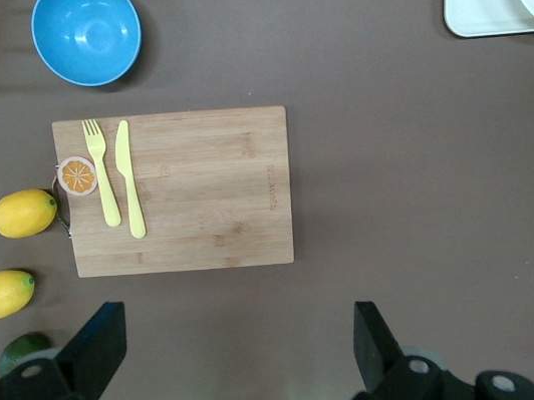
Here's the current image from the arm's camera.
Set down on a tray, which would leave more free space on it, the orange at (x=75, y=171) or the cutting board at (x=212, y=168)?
the orange
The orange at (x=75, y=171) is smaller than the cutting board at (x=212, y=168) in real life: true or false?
true
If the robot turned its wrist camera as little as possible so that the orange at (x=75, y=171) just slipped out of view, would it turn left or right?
right
